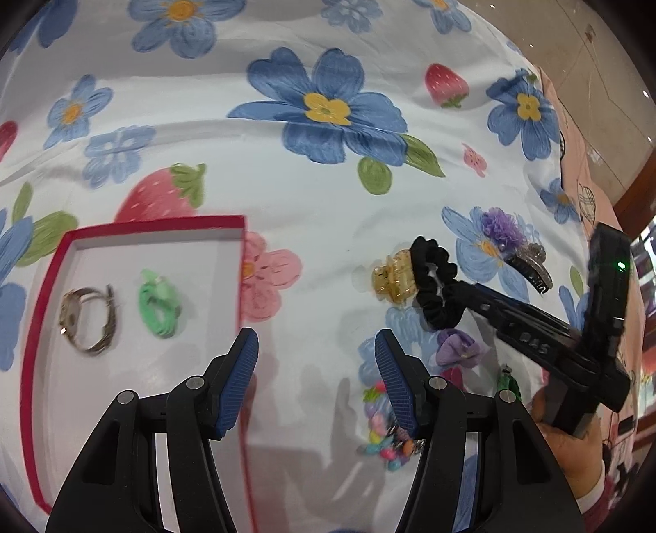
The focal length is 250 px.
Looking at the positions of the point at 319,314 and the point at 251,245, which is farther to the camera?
the point at 251,245

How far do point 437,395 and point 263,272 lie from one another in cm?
16.5

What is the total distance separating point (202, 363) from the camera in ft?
0.518

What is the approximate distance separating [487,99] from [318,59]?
39.6 centimetres

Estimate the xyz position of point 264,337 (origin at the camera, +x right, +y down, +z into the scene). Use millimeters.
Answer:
(-38, 49, 177)

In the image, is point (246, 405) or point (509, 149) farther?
point (509, 149)

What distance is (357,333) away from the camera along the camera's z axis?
191 mm

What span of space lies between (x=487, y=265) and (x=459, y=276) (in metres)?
0.056

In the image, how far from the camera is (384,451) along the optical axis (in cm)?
14.5

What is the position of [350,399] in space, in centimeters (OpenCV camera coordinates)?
(2.5, 9.4, 16.5)

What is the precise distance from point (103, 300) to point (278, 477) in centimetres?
20.0

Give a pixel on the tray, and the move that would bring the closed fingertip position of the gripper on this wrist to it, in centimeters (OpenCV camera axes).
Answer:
(242, 262), offset (-5.2, -4.0, 4.4)

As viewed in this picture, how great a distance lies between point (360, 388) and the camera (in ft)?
0.558

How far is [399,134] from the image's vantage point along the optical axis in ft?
1.105

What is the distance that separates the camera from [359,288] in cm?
21.1

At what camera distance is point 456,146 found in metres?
0.395

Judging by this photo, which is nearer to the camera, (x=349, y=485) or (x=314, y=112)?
(x=349, y=485)

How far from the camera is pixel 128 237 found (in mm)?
193
